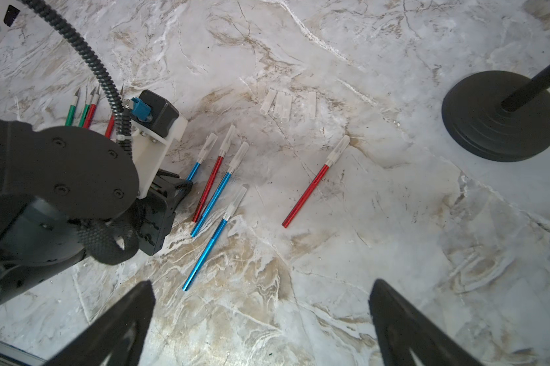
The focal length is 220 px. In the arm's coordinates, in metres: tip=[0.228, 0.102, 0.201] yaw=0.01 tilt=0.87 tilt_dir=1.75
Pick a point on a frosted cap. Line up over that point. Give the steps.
Frosted cap: at (334, 156)
Going straight down, the gripper lands at: (294, 275)
Gap right in the image: about 0.059 m
Gap up in the image: about 0.135 m
Image right, in the arm's axes = (cos(yaw), sin(yaw)) = (cos(0.01), sin(0.01)) = (1.000, 0.010)
Image up, in the arm's axes = (-sin(yaw), cos(yaw)) = (-0.010, 1.000)
Move = gap right * image right + gap up * image up = 0.059 * (1.000, 0.010) + 0.135 * (-0.010, 1.000) = (0.058, 0.136) m
Goal = tip + move = (0.228, 0.102) + (0.058, 0.136) = (0.286, 0.238) m
Distance to move = sqrt(0.058^2 + 0.136^2) = 0.148 m
Lined up before moving (within 0.02 m)? 0.148 >= 0.02, so no
